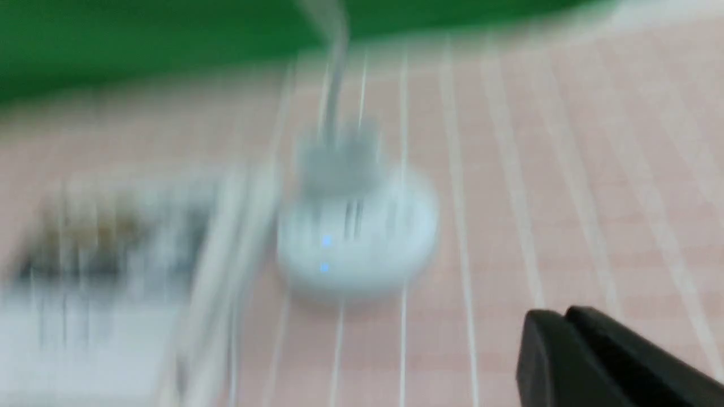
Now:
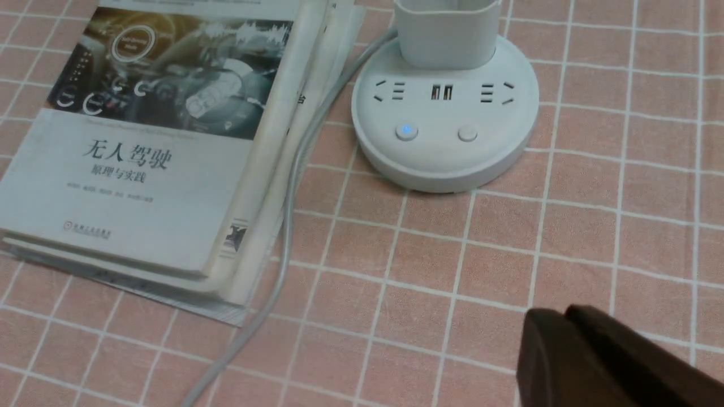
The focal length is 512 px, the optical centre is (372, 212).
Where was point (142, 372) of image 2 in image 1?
out of view
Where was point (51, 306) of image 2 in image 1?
out of view
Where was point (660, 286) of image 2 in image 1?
hidden
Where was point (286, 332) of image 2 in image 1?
out of view
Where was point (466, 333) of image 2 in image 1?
out of view
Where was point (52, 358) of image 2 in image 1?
out of view
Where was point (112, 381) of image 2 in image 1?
out of view
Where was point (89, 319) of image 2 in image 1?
out of view
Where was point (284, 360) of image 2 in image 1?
out of view
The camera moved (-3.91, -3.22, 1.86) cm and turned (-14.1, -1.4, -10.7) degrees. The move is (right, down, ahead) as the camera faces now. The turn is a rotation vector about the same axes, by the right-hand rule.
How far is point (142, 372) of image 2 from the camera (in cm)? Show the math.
Match in image 1: out of view, so can't triangulate
Estimated depth ≈ 35.7 cm
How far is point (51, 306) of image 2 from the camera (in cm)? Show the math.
Match in image 1: out of view, so can't triangulate
Estimated depth ≈ 38.6 cm
